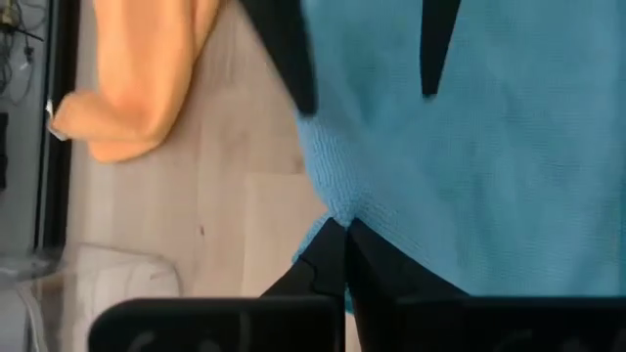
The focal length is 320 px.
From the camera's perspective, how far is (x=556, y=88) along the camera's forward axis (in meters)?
0.17

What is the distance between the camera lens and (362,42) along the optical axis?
0.19m

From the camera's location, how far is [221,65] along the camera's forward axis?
0.820ft

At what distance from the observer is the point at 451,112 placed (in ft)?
0.60

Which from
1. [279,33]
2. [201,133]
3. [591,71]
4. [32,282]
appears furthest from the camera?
[32,282]

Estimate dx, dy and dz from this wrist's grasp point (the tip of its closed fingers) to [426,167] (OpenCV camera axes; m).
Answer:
(0.054, -0.026, 0.072)

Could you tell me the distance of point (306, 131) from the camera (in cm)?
12.4

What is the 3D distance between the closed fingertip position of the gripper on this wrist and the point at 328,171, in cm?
2.2

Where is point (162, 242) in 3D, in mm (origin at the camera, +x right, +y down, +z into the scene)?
(-129, 54, 265)

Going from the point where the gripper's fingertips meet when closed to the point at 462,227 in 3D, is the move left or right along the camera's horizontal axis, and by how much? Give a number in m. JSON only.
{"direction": "right", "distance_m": 0.071}

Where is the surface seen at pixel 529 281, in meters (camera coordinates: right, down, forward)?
(0.113, 0.054, 0.165)

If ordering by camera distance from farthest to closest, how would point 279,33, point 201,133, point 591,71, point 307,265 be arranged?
1. point 201,133
2. point 591,71
3. point 279,33
4. point 307,265

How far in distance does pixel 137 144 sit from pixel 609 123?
0.30 metres

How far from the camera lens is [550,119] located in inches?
6.54

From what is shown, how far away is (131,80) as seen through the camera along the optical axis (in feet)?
0.83

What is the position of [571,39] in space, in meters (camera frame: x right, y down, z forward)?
(0.131, -0.072, 0.161)

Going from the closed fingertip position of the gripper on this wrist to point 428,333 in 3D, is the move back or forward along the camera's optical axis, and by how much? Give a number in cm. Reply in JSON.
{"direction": "back", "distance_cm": 6.4}

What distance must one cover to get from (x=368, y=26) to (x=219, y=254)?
0.632 ft

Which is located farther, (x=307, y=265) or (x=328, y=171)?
(x=328, y=171)

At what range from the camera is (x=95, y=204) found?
0.30 metres

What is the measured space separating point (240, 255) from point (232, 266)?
1.1cm

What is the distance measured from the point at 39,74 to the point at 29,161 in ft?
0.29

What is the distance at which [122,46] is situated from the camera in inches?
9.92

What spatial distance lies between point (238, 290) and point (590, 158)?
0.23 meters

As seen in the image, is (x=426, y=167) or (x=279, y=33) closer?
(x=279, y=33)

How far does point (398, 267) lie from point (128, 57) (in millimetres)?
273
